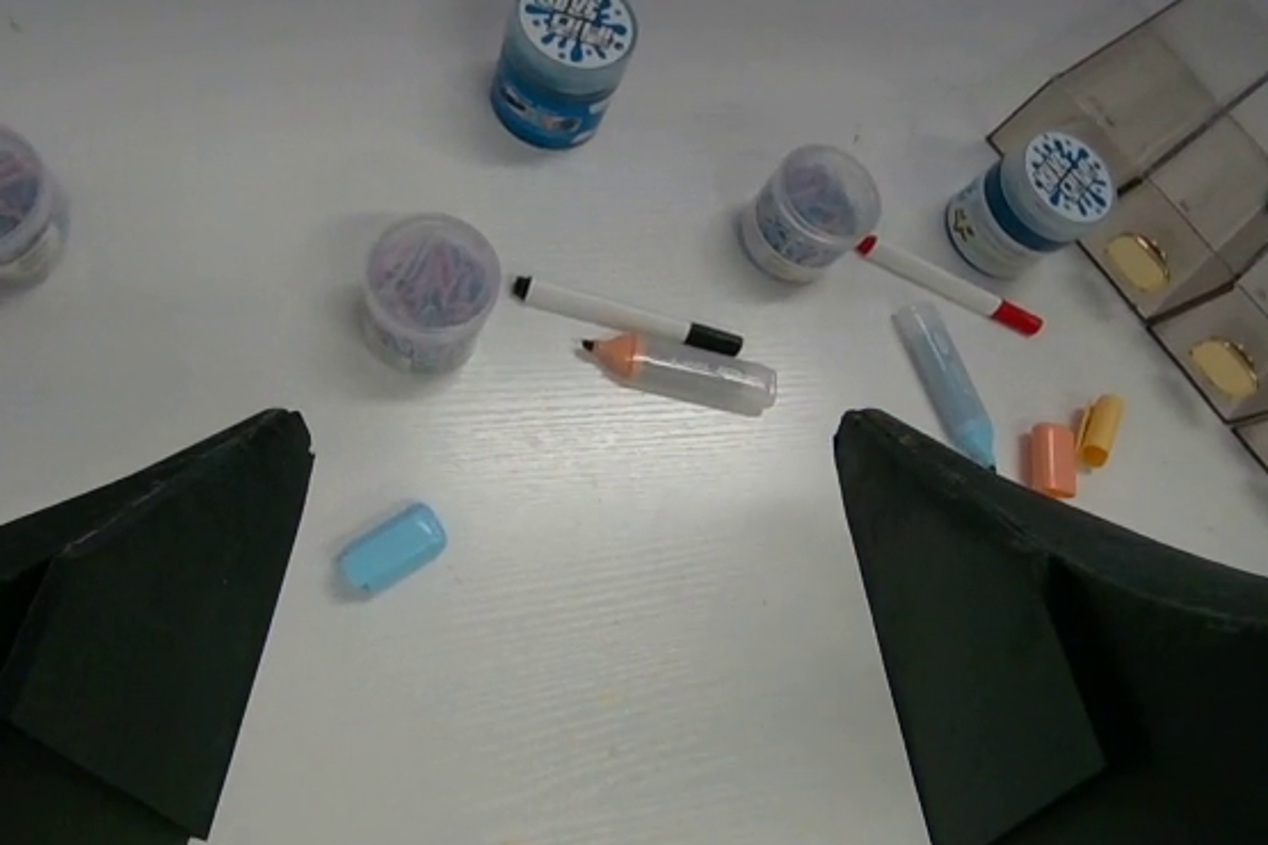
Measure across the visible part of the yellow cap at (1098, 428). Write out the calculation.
True span ≈ 4.1 cm
Edges: (1089, 464), (1108, 396)
Apparent span = sqrt((1108 - 1089)^2 + (464 - 396)^2) = 71 px
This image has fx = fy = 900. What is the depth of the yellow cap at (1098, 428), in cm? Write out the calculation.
Depth = focal length * true span / apparent span = 900 * 4.1 / 71 = 52.0 cm
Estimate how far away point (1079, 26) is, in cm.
66.1
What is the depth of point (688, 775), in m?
0.387
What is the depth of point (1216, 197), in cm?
57.1
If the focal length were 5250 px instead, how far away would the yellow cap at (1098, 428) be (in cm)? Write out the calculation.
Depth = focal length * true span / apparent span = 5250 * 4.1 / 71 = 303.2 cm
